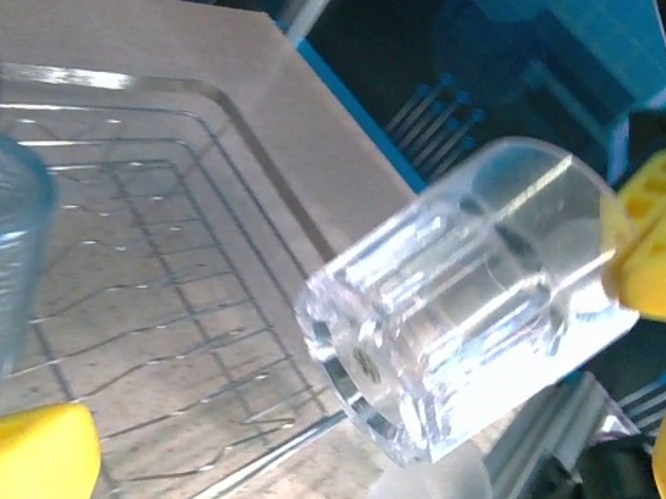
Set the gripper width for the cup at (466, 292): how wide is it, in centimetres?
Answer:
6.9 centimetres.
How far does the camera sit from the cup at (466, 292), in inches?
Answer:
6.2 inches.
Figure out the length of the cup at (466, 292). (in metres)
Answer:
0.103 metres.
